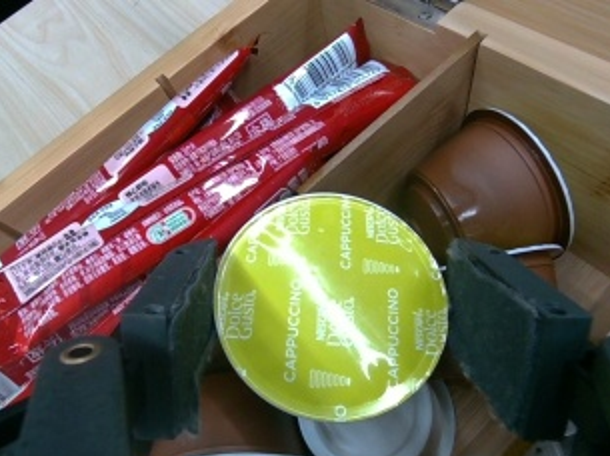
(1) When swapping the shiny yellow-green foil lid and the brown capsule located at (491, 185), which object travels toward the right of the frame: the brown capsule located at (491, 185) or the shiny yellow-green foil lid? Answer in JSON.
Solution: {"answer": "the shiny yellow-green foil lid"}
(2) If this photo were flipped upside down, would the shiny yellow-green foil lid appear below the brown capsule located at (491, 185)? Answer in JSON.
Solution: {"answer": "no"}
(3) Dragging the brown capsule located at (491, 185) to the left in the image: away from the centre or toward the centre? Answer in JSON.
Solution: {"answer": "toward the centre"}
